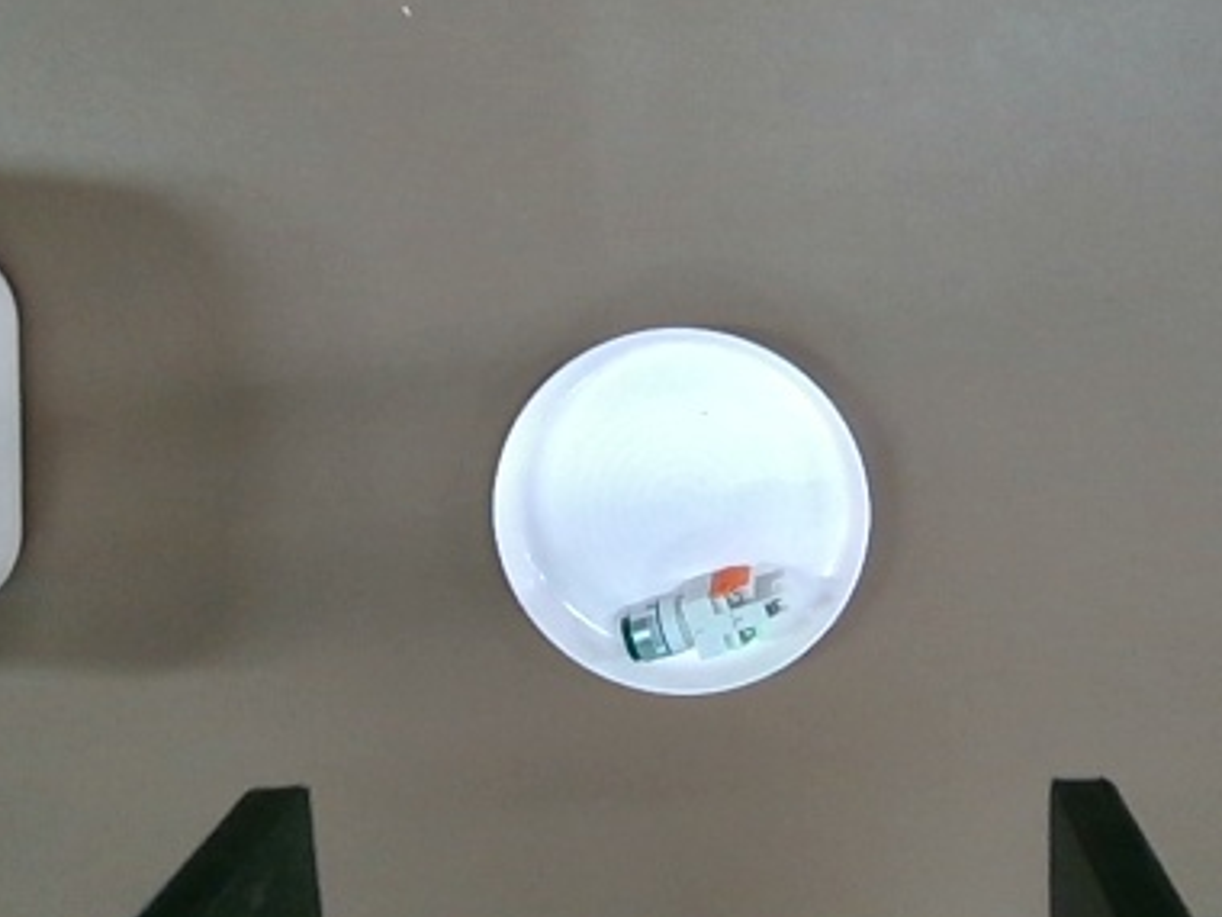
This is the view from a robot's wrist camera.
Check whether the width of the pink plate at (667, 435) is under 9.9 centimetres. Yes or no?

No.

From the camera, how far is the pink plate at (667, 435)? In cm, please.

61.9 centimetres or so.

